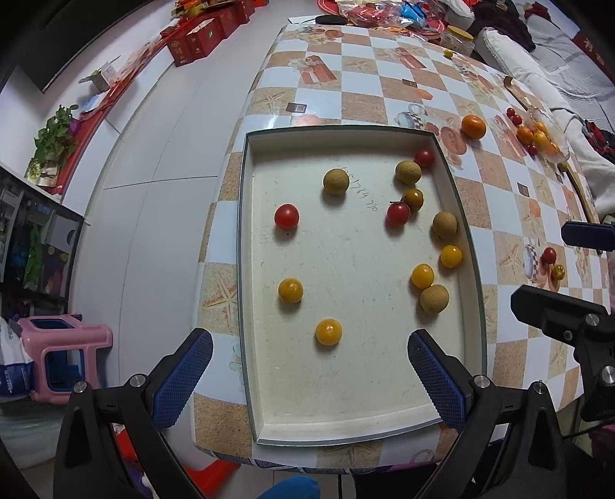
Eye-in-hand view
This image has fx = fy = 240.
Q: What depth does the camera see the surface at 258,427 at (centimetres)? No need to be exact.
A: 16 cm.
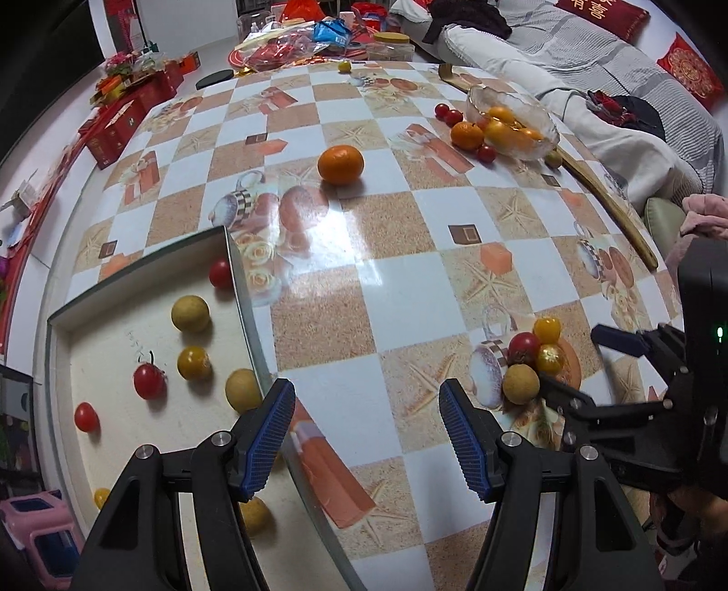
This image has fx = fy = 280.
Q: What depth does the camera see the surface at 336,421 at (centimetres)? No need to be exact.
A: 16 cm.
